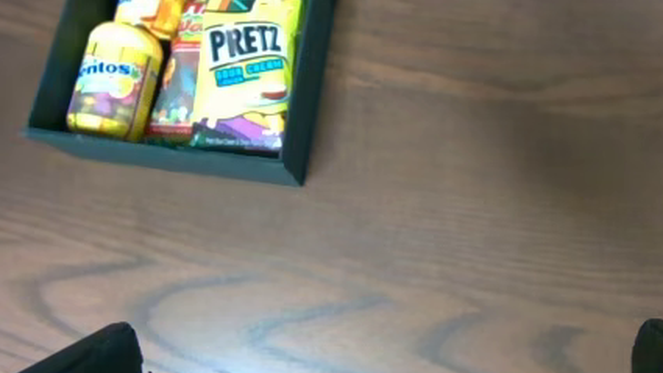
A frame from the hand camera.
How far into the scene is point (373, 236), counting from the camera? 42 centimeters
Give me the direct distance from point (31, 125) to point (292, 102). 20 centimeters
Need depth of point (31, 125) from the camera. 41 centimeters
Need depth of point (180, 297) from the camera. 43 centimeters
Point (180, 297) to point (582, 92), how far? 39 centimeters
